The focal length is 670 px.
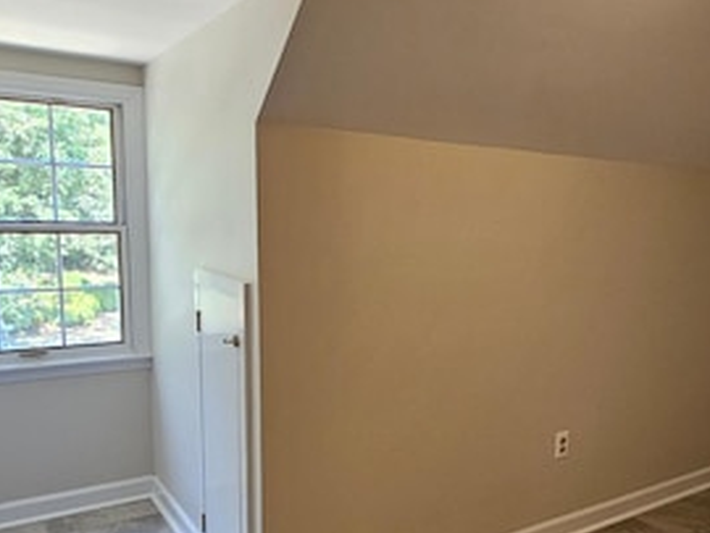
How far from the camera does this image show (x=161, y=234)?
3.33 meters

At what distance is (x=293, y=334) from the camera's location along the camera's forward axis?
91.6 inches

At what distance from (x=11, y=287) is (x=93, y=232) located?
0.43 metres

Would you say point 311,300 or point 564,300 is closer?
point 311,300

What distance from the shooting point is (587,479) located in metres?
3.09

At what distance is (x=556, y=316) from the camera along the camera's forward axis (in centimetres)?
290

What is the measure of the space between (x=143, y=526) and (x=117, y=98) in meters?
2.05

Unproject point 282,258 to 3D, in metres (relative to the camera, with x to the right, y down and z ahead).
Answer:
(-0.21, -0.02, 2.29)

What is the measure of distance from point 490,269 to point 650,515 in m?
1.70

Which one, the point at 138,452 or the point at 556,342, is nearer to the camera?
the point at 556,342

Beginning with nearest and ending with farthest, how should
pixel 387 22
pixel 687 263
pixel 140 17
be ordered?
pixel 387 22
pixel 140 17
pixel 687 263

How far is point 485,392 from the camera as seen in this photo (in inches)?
108

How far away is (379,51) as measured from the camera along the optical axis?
2096 millimetres

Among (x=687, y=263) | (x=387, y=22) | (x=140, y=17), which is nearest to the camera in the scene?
(x=387, y=22)

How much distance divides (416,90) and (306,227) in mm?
586

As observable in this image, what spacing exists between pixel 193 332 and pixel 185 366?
0.21m

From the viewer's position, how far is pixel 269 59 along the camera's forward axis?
82.3 inches

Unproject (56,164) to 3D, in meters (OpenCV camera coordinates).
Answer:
(-1.34, -0.46, 3.43)

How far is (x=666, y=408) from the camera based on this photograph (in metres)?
3.35

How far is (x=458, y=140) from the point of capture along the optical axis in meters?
2.55

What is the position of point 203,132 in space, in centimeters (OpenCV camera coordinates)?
(-54, -50, 270)

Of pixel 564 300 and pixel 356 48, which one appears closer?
pixel 356 48

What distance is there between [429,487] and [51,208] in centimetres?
219
